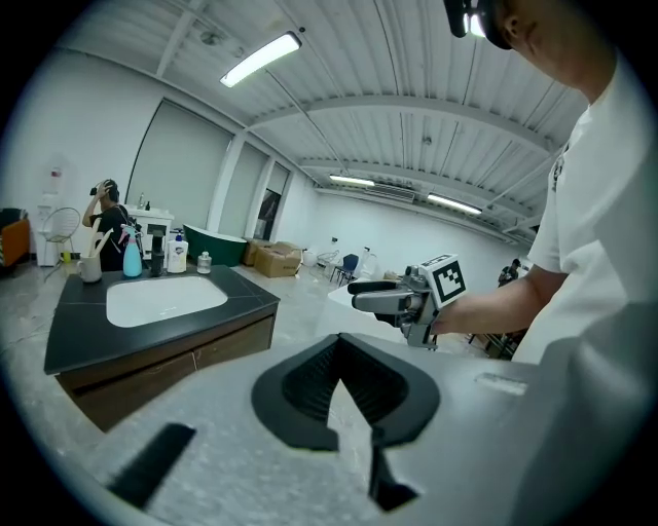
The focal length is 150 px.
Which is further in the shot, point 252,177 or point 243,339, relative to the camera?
point 252,177

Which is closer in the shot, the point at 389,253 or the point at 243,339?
the point at 243,339

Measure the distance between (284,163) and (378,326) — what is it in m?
4.31

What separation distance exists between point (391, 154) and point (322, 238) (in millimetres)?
3461

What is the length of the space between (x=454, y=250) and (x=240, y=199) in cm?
574.8

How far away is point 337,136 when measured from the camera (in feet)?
8.01

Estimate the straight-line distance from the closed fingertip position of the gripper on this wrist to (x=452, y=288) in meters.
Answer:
0.20

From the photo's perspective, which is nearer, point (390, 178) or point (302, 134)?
point (302, 134)

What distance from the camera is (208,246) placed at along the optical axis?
7.026 ft

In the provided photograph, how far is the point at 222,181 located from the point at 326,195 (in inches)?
137.31

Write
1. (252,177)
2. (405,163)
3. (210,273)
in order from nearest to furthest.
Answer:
(210,273) → (405,163) → (252,177)

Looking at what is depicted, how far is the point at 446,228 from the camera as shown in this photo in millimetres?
3819

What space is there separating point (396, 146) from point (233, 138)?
10.386 ft

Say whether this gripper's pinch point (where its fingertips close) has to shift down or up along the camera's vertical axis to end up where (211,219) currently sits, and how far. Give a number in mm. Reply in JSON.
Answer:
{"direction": "up", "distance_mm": 878}

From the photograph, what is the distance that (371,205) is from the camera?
4.67 metres

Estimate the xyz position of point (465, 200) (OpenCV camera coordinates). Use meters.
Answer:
(3.210, -1.453, 2.901)

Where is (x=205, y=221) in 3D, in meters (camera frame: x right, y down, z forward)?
(-2.556, -0.809, 2.587)

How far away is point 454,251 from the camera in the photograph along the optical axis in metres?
3.74

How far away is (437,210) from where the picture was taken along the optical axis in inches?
153.85

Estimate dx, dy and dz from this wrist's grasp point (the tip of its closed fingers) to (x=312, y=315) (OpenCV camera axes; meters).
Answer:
(-0.279, 0.717, 1.989)

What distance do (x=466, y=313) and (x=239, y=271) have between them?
124.55 inches

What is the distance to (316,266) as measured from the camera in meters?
5.03

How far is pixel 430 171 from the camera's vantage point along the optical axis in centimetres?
249.5

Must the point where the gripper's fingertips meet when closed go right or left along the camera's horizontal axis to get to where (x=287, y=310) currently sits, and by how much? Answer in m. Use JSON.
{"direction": "left", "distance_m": 0.611}

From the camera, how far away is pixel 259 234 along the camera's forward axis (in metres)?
4.11

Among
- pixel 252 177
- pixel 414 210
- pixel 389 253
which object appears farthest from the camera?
pixel 389 253

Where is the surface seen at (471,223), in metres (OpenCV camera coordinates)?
(3.796, -1.027, 3.304)
